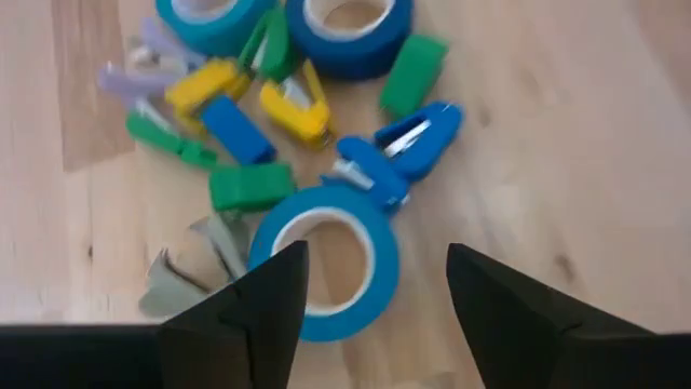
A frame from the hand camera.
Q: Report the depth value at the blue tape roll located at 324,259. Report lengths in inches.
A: 6.5 inches
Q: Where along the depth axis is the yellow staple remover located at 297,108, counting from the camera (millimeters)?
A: 165 millimeters
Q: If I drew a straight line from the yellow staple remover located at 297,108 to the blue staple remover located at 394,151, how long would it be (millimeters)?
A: 50 millimeters
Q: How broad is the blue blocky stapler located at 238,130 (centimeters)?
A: 1.7 centimeters
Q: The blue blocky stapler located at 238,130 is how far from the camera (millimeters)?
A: 166 millimeters
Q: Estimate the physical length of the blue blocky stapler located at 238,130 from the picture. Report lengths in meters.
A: 0.038 meters
